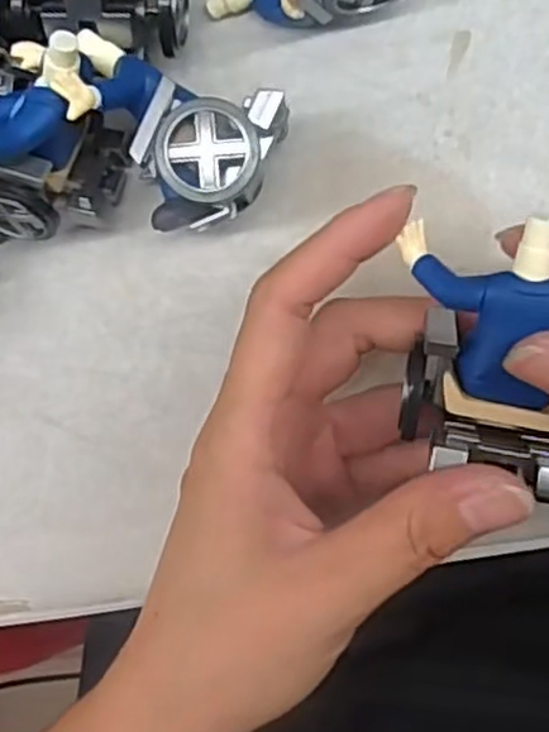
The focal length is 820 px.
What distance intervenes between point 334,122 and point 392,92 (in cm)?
2.1

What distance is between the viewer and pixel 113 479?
265mm

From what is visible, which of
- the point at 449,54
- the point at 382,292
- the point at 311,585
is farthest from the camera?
the point at 449,54

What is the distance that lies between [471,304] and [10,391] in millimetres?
158

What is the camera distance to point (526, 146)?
0.245m

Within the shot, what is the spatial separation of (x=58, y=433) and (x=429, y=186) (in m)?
0.141

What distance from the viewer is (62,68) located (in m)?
0.205

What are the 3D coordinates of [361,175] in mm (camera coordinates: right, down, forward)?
(27, -60, 253)

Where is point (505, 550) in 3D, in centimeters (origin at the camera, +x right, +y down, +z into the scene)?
(6.8, 5.4, 24.3)

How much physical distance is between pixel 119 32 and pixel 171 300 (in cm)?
8.3

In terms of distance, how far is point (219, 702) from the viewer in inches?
7.60

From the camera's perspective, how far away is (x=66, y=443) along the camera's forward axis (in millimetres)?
267

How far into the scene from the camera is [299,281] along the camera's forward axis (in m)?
0.191

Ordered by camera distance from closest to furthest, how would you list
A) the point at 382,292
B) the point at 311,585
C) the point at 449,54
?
1. the point at 311,585
2. the point at 382,292
3. the point at 449,54

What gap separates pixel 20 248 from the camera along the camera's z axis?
0.894 feet

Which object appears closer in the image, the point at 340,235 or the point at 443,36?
the point at 340,235

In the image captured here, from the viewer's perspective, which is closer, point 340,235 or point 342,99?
point 340,235

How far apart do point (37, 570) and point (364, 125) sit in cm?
17.5

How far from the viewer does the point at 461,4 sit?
248 mm

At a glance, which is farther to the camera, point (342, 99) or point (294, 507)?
point (342, 99)

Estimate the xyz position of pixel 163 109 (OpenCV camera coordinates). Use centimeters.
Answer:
(-3.0, -6.9, 21.6)

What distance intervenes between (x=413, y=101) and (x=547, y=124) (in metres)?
0.042

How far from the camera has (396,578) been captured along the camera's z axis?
0.604 feet
